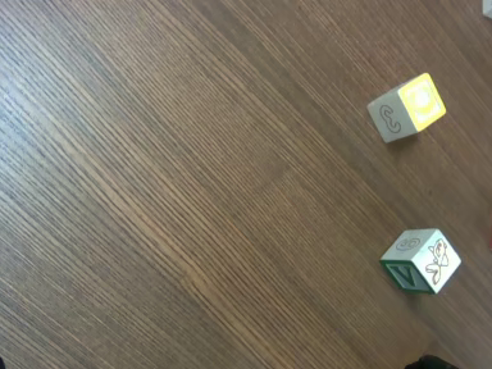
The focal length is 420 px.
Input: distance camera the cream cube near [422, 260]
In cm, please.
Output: Maybe 25.8 centimetres.
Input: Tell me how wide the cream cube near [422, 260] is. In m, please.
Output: Roughly 0.043 metres.
